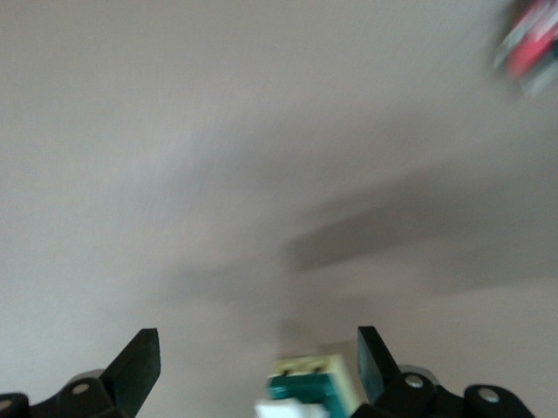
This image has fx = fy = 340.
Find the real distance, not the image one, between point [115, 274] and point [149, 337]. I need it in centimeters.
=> about 13.7 centimeters
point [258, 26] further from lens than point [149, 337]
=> yes
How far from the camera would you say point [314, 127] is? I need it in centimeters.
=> about 17.1 centimeters
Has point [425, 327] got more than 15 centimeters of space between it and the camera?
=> yes
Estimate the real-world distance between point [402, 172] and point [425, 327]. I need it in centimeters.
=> about 9.3 centimeters
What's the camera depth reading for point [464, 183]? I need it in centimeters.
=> about 15.9 centimeters
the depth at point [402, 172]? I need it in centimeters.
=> about 16.6 centimeters
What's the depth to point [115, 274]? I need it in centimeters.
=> about 25.6 centimeters
